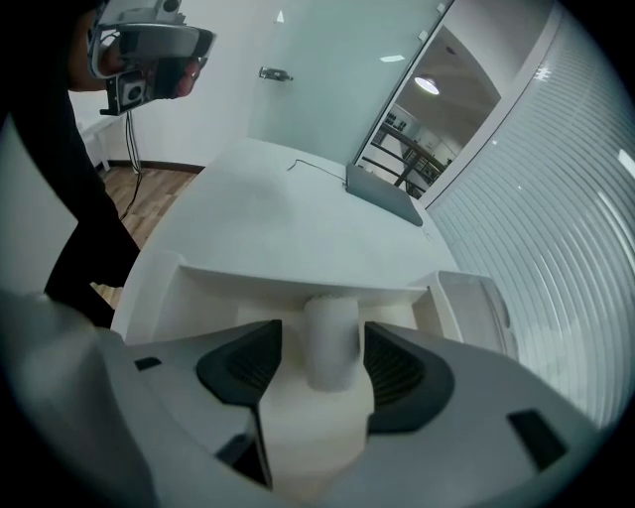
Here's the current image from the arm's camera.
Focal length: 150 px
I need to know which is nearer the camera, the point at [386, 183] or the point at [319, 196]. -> Out of the point at [386, 183] and the point at [319, 196], closest to the camera is the point at [319, 196].
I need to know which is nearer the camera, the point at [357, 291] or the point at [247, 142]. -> Out of the point at [357, 291] and the point at [247, 142], closest to the camera is the point at [357, 291].
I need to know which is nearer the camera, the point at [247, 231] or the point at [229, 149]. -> Out of the point at [247, 231] and the point at [229, 149], closest to the camera is the point at [247, 231].
